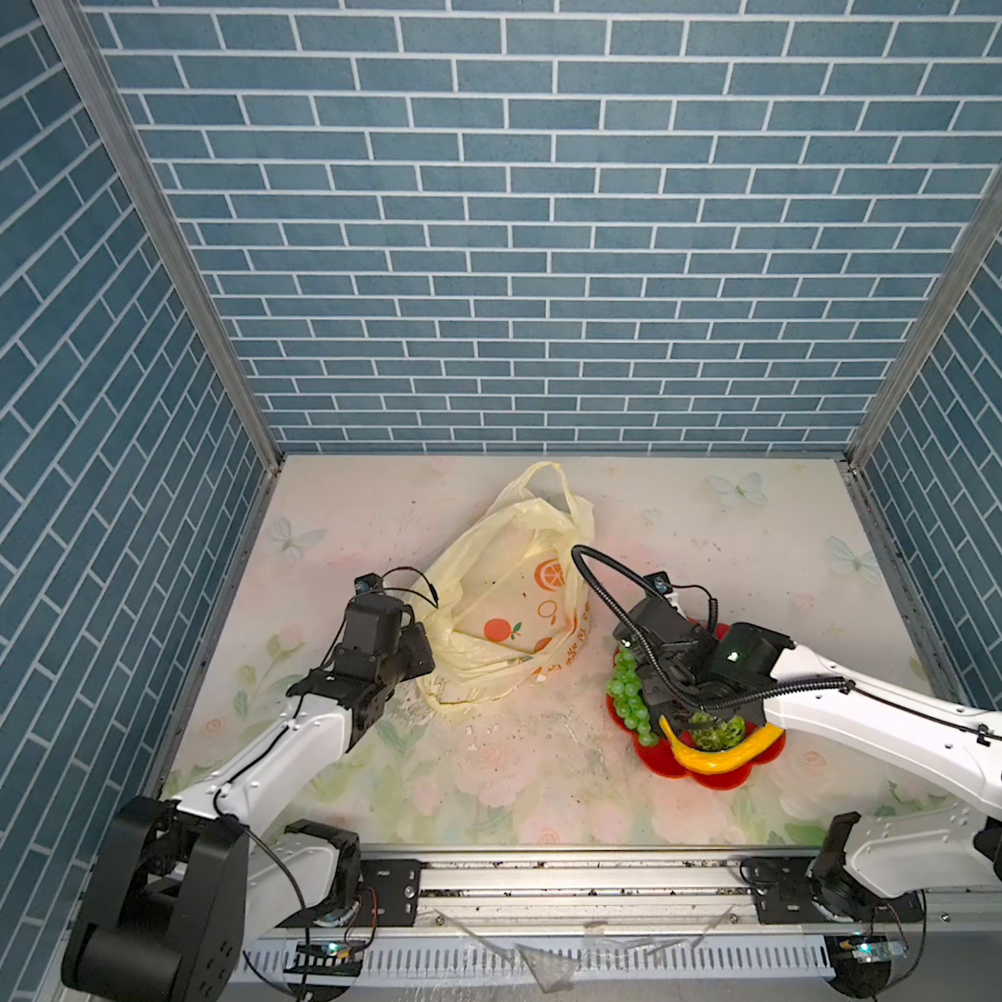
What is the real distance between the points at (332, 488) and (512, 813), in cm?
69.0
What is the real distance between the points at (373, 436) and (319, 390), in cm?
14.3
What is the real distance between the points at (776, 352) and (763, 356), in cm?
2.3
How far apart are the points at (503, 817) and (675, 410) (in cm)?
77.4
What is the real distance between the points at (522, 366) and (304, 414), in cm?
44.3
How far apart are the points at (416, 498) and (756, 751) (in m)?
0.723
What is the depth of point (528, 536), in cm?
109.9
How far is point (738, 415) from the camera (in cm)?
120.0
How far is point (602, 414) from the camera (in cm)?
118.7
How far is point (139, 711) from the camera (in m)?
0.861
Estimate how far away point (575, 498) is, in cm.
100.9
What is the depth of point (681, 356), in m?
1.105
